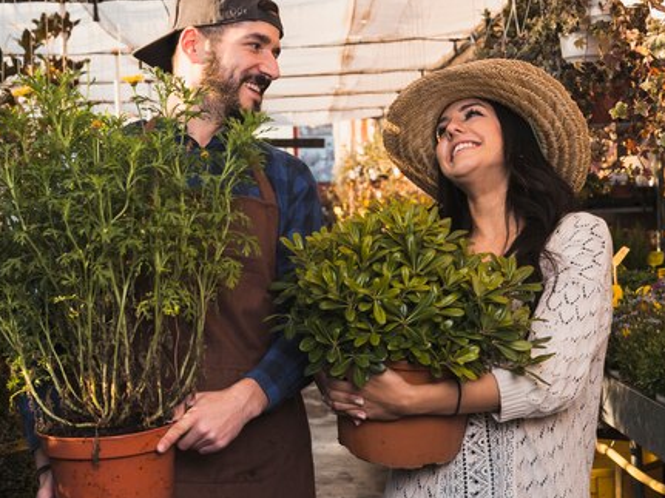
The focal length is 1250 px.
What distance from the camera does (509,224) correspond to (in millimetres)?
2245

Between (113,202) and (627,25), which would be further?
(627,25)

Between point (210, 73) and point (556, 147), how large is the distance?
642 millimetres

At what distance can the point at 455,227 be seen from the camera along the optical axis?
234cm

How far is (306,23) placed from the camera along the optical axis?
28.7 feet

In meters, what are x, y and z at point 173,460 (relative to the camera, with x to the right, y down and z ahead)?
(-0.25, 0.33, 1.91)

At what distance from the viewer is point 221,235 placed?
1886mm

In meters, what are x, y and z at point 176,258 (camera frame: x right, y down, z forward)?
(-0.23, 0.01, 1.83)

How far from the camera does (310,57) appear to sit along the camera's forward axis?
10659 mm

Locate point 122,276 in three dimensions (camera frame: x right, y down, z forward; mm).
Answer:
(-308, 41, 1814)

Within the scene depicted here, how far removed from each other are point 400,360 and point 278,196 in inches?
16.3

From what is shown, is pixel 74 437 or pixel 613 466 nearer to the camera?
pixel 74 437

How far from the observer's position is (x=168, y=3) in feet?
25.5

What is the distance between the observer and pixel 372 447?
2.01m

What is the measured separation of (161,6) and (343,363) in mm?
6313

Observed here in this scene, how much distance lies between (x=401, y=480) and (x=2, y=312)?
2.41 feet

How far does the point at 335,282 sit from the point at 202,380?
1.07 feet

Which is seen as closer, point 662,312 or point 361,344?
point 361,344

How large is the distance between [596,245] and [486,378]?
315 mm

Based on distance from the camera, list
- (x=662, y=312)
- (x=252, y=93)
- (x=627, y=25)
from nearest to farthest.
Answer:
(x=252, y=93) → (x=662, y=312) → (x=627, y=25)

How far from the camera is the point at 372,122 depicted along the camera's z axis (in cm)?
1985

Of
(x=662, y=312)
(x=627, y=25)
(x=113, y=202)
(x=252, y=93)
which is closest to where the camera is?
(x=113, y=202)

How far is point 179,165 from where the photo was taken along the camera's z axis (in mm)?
1835
